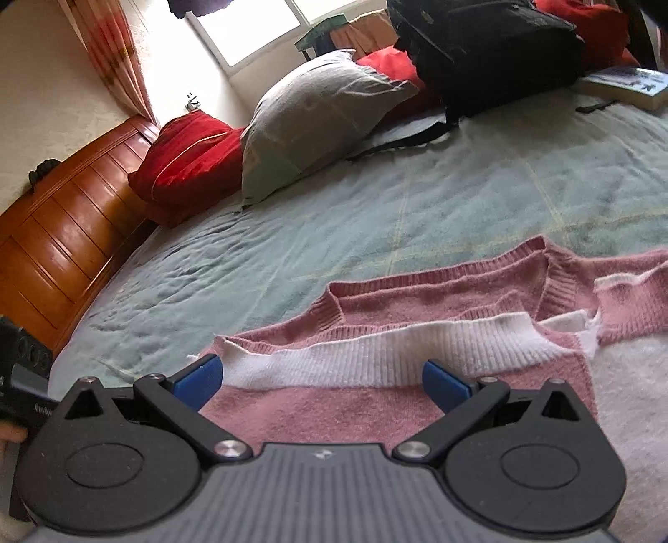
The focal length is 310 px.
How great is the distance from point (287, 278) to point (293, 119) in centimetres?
43.4

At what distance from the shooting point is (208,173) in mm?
840

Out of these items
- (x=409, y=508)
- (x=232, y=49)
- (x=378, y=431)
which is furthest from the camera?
(x=232, y=49)

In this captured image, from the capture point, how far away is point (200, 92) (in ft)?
5.97

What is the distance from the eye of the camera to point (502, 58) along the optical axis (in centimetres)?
33.9

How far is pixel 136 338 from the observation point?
18.19 inches

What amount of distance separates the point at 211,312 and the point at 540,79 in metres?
0.69

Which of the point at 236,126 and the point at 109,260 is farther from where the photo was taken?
the point at 236,126

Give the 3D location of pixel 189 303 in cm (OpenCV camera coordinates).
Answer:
(-20.5, 2.6, 44.8)

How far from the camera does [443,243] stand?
0.865 feet

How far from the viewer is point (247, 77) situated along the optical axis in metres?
2.09

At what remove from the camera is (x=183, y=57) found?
5.496ft

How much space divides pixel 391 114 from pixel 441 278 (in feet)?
1.57

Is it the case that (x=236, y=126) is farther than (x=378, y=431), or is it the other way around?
(x=236, y=126)

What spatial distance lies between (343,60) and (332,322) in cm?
84.6

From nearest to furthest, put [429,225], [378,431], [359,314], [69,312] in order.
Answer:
[378,431] → [359,314] → [429,225] → [69,312]

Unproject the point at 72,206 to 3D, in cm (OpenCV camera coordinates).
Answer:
(-102.8, -33.0, 93.9)

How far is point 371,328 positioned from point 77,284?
1198 millimetres

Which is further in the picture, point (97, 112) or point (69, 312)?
point (97, 112)

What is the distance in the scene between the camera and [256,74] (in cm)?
205.4

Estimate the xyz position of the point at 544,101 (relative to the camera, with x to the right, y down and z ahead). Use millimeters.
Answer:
(392, -328, 372)

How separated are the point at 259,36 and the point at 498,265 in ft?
8.70

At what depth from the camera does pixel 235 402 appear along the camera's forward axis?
0.745 ft
